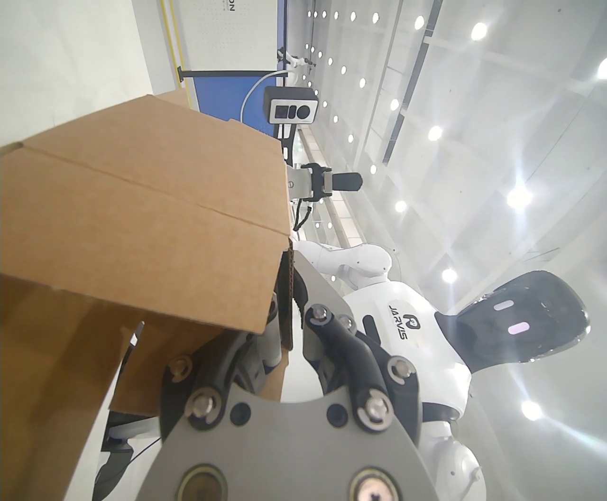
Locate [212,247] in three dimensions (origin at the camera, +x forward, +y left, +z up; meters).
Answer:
(0.067, 0.023, 0.002)

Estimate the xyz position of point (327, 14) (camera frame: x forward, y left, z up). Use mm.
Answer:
(5567, -984, 6337)

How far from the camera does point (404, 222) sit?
17.439ft

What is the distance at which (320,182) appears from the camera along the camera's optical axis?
0.29 m

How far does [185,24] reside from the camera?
204.9 cm

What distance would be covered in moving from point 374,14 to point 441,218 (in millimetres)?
4762

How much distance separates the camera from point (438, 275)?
4.61 metres

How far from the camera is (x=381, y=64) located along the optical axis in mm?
4889

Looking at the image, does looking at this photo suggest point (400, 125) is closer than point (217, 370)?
No

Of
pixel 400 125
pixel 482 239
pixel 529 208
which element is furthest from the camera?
pixel 400 125

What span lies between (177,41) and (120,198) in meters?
3.18

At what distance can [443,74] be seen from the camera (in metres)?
3.98

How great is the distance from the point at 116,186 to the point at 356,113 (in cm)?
734.6

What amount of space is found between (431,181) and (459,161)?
2.093 ft

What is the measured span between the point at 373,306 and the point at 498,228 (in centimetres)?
474.3

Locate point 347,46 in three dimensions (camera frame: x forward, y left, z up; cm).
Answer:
(563.8, -150.8, 543.5)

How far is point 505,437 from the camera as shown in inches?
124.50

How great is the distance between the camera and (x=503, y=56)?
3108mm

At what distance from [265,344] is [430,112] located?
5.96 meters

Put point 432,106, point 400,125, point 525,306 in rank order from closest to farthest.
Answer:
1. point 525,306
2. point 432,106
3. point 400,125

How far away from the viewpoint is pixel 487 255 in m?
3.85

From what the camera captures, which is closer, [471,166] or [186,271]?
[186,271]

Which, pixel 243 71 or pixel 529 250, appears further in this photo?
pixel 529 250
